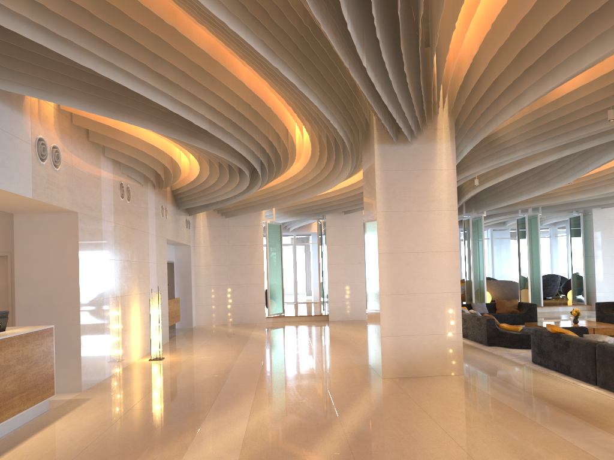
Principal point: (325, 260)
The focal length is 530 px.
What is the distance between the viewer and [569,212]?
19.5 m

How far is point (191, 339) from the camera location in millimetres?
13564

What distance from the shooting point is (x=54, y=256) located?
7652 mm

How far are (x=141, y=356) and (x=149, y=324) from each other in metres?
0.88

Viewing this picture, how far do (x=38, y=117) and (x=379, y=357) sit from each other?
18.5 ft

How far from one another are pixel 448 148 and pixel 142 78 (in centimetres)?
465

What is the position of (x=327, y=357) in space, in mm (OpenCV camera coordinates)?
(43, 1837, 10036)

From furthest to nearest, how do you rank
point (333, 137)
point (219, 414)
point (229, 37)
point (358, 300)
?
point (358, 300) → point (333, 137) → point (219, 414) → point (229, 37)

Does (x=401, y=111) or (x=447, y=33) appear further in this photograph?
(x=401, y=111)

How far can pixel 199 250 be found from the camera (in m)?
17.5

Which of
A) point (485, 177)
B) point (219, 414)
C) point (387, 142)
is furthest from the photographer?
point (485, 177)

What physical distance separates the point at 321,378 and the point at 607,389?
153 inches

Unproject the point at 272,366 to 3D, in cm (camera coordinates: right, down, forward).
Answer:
(-93, 185, 931)

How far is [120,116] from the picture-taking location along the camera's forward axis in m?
6.36

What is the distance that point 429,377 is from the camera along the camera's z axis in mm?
7913

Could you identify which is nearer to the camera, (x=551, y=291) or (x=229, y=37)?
(x=229, y=37)

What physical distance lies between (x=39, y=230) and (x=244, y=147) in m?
3.23

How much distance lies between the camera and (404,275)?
315 inches

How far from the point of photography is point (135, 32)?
4758 mm

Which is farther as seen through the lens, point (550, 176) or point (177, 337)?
point (177, 337)

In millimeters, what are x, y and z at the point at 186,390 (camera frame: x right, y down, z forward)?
(-1963, 1845, 7529)

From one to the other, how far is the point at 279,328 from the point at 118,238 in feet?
23.1

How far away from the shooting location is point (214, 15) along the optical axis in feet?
13.3
